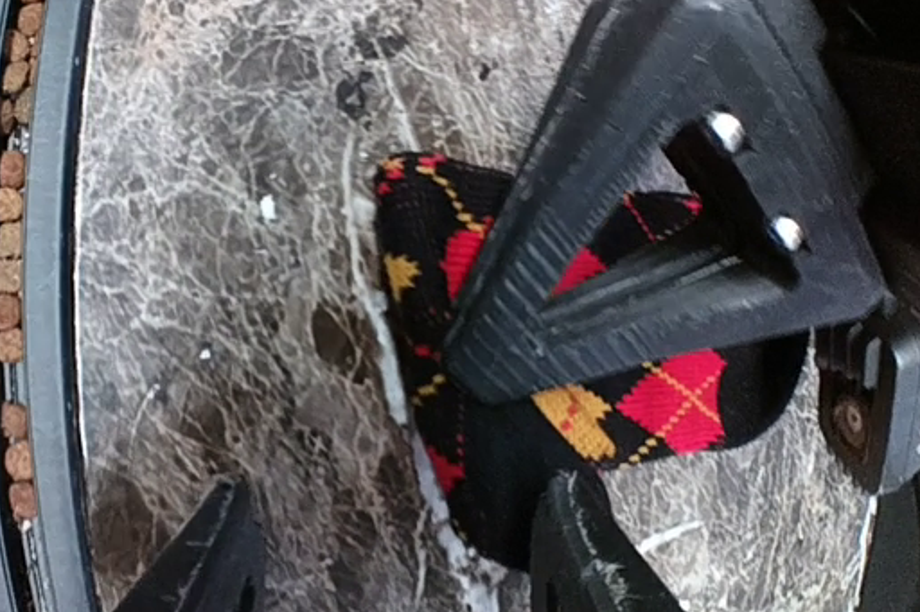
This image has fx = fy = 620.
Q: What's the lateral misalignment of the argyle sock at x=708, y=399 relative to the jaws, in centimeters? Leave out the unit. Count left as positive.
A: -8.5
Q: tcp to the argyle sock at x=708, y=399 along the approach axis, how far
Give it in centimeters. Leave out the unit.
A: 5.9
